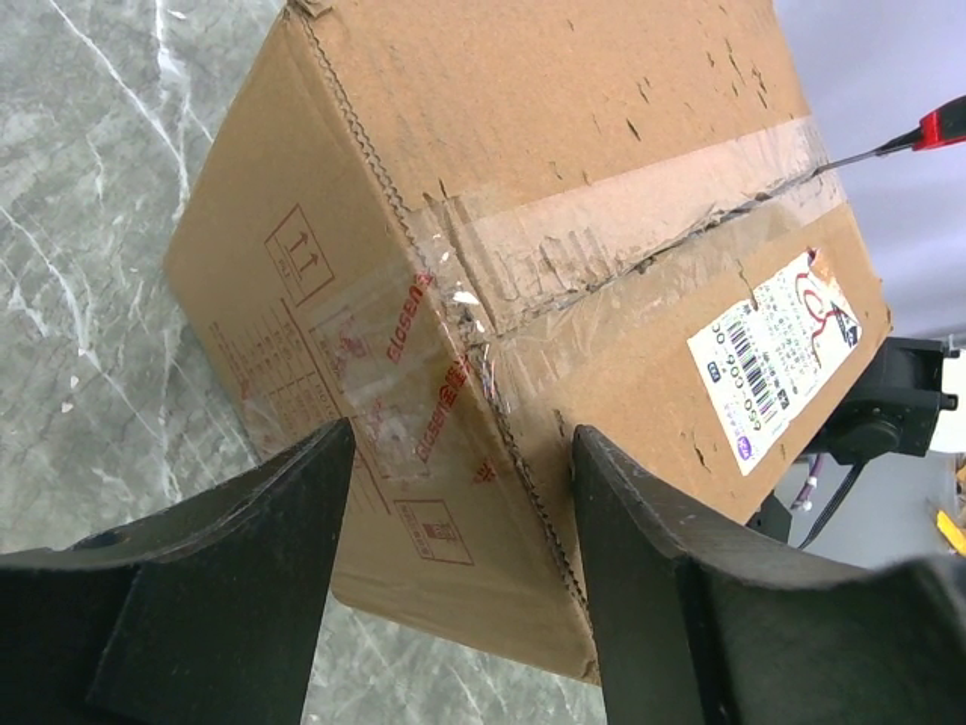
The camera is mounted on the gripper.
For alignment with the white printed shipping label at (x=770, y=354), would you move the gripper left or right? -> right
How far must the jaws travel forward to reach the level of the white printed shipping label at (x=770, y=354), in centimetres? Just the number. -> 6.1
